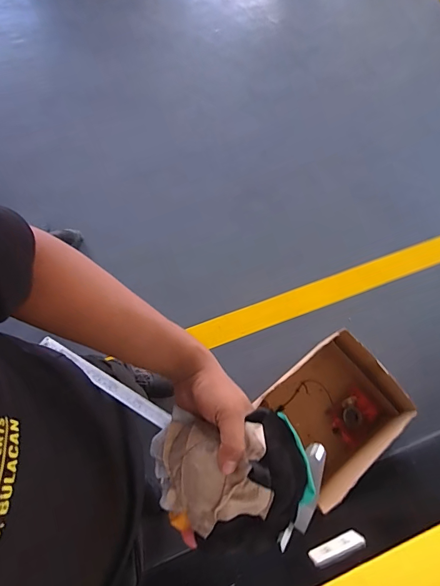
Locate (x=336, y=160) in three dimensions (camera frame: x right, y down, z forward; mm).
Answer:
(552, -629, 1810)

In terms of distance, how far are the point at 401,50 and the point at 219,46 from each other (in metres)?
0.96

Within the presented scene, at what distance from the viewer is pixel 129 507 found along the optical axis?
0.45 metres

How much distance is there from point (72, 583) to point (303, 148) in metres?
1.85

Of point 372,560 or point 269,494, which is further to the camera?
point 372,560

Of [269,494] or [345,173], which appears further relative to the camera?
[345,173]

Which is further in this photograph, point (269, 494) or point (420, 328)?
point (420, 328)

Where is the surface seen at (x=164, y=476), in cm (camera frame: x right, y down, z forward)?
(-6.2, 20.4, 42.4)

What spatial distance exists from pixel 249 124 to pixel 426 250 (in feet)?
3.34

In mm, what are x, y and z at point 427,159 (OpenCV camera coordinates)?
(1075, -692, 1982)

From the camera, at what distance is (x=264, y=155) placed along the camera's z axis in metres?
1.89

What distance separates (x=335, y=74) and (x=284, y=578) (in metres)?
2.04

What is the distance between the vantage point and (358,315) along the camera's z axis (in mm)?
1593

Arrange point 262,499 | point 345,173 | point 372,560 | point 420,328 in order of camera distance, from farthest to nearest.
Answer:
point 345,173 → point 420,328 → point 372,560 → point 262,499

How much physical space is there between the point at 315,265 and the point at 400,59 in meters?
1.21

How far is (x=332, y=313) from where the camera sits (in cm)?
164.0

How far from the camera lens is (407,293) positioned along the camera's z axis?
161.0 centimetres

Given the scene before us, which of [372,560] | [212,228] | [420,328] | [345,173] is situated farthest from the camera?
[212,228]

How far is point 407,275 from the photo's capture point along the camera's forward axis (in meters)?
1.65

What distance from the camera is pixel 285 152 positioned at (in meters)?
1.86

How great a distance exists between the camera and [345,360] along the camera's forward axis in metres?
1.46

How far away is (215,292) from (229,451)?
160.6cm

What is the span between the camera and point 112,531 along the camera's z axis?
42.4cm
